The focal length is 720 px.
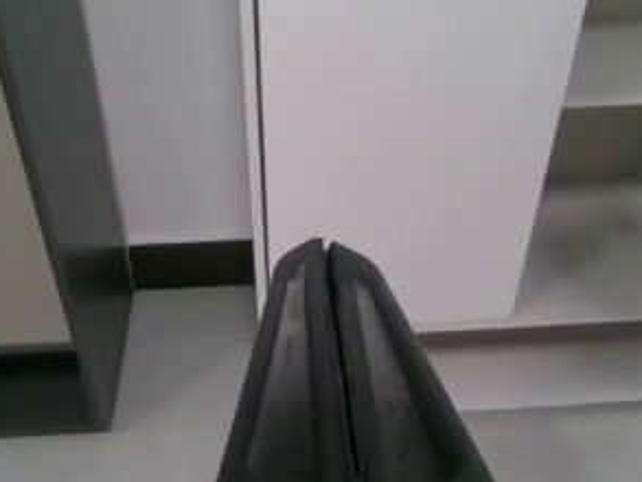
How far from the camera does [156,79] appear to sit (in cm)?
89.7

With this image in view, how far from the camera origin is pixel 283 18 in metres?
0.58

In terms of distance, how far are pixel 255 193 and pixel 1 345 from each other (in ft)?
1.07

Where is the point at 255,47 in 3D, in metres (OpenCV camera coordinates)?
(-0.055, -0.157, 0.594)

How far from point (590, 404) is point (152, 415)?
54.2 cm

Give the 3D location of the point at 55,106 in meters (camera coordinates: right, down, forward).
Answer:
(-0.265, -0.134, 0.705)

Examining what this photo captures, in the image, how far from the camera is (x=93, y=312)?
2.631ft

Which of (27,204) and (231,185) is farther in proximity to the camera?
(231,185)

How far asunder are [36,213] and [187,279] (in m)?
0.42

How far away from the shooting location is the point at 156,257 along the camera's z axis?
1.04 m

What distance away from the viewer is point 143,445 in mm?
823

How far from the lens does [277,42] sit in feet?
1.95

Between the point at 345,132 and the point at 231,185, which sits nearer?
the point at 345,132

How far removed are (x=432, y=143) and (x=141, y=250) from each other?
52.7 centimetres

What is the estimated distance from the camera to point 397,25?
59.8 centimetres

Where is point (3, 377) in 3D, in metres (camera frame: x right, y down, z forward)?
(-0.405, 0.174, 0.870)

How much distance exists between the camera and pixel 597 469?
818mm

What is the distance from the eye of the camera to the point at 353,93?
626 mm

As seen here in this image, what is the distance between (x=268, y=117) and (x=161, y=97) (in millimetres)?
332

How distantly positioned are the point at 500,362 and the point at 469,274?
206mm

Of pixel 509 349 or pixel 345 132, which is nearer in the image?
pixel 345 132
